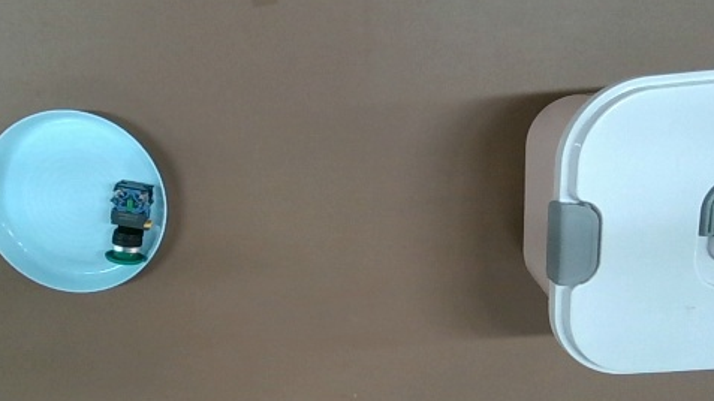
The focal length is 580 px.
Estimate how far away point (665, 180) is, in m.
0.421
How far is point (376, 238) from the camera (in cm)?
59.3
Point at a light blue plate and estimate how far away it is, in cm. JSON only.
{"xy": [51, 171], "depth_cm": 57.3}
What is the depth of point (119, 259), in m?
0.566
